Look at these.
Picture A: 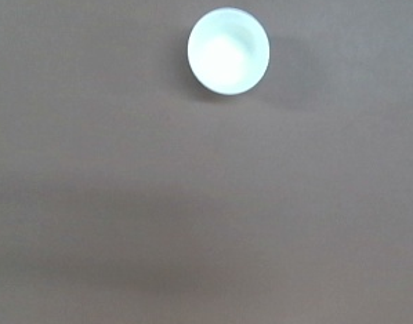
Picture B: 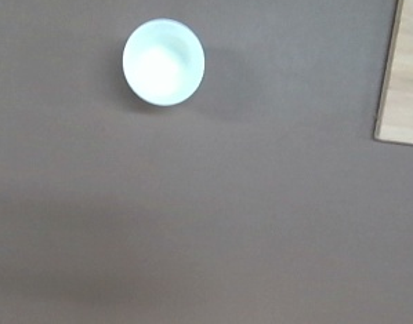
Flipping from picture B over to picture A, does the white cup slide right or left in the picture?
Right
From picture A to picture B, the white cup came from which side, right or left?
Right
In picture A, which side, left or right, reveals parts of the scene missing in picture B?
Left
